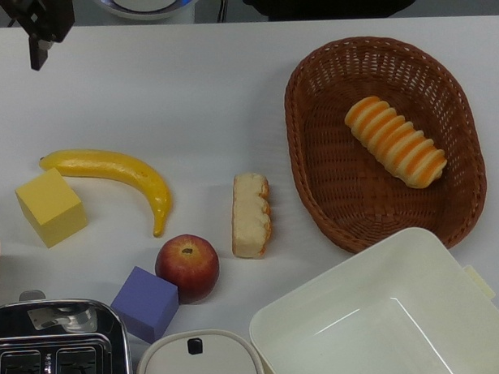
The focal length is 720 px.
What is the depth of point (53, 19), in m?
0.60
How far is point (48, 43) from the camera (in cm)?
64.1
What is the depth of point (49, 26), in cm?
60.5
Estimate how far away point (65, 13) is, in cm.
61.5
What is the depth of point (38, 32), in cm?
61.6
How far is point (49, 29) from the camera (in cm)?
60.8
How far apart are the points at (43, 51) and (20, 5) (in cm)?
4.5
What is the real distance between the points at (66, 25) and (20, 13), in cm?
3.9
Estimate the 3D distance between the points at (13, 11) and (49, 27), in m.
0.03
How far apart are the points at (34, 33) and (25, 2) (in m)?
0.03
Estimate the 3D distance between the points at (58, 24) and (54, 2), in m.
0.02
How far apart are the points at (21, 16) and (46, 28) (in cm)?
2.2
